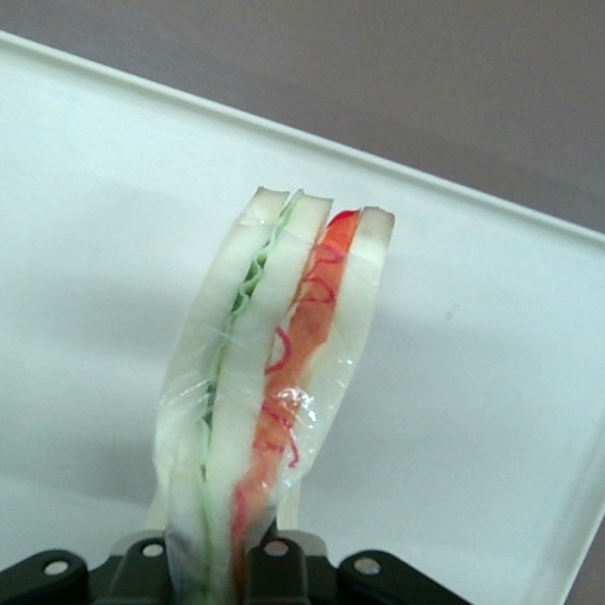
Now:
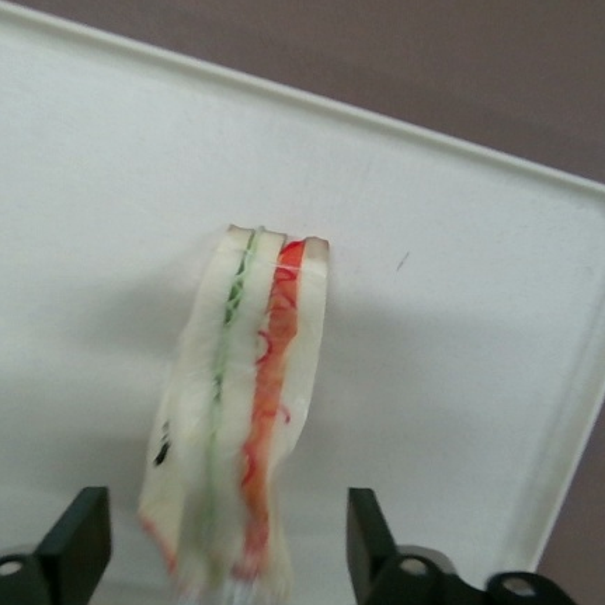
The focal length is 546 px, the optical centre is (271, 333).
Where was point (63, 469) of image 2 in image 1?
[126, 493]
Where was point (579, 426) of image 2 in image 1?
out of view
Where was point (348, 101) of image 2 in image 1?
[412, 164]
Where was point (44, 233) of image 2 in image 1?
[125, 275]
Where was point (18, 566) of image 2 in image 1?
on the gripper
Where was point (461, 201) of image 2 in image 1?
[510, 258]
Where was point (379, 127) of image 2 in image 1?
[440, 188]
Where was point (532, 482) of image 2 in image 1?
[562, 521]
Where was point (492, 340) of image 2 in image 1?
[531, 387]
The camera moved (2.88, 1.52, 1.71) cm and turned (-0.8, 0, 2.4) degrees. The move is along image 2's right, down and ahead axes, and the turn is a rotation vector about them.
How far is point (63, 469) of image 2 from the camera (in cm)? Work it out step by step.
Match in image 1: (126, 493)
Lens distortion: small
Corrected for the turn = (126, 493) rotated by (0.8, 0, -2.4) degrees = (133, 491)
Disparity in x = 133 − 63 = 70 px
Pixels from centre = 133 − 271 = -138 px
Depth = (focal length × move right − pixels from centre × move ahead) ÷ disparity = (546 × 2.88 − (-138) × 1.71) ÷ 70 = (1572.48 − (-235.98)) ÷ 70 = 1808.46 ÷ 70 = 25.8 cm
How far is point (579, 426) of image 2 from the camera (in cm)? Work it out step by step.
Match in image 1: out of view, so can't triangulate
Depth by eye ≈ 28.0 cm
